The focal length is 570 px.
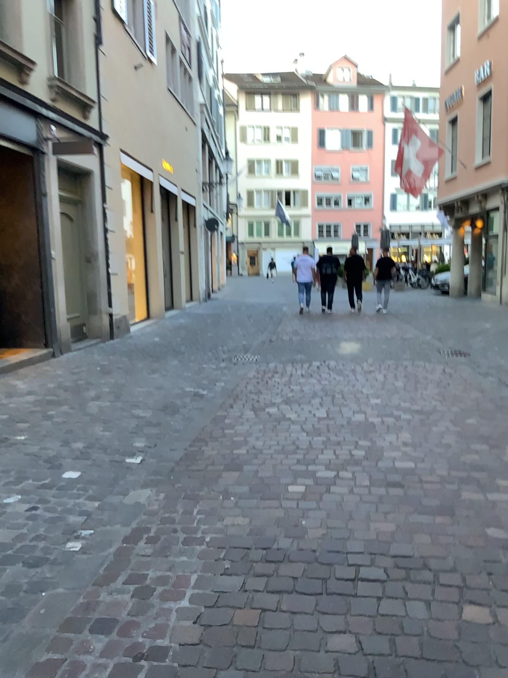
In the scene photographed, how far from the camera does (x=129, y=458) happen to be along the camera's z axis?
12.5 feet

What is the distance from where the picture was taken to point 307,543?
2.54 metres

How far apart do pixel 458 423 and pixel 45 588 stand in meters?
3.18

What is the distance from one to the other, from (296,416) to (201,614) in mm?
2760

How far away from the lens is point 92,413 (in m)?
4.86

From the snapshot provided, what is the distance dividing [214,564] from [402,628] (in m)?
0.81

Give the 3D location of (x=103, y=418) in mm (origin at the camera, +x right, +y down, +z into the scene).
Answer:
(-1246, 723, 4719)

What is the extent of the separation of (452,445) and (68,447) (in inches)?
105

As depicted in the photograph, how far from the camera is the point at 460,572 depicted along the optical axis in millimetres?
2262

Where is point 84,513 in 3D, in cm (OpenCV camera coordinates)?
(-88, 95, 296)

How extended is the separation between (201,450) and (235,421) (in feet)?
2.42

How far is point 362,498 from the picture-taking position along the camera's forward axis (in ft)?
9.88

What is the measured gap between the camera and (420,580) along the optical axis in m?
2.21

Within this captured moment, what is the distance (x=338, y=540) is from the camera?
2549 millimetres

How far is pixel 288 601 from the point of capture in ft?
6.87

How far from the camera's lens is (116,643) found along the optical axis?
6.27ft

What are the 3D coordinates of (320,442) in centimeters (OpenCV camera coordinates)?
(48, 78, 401)
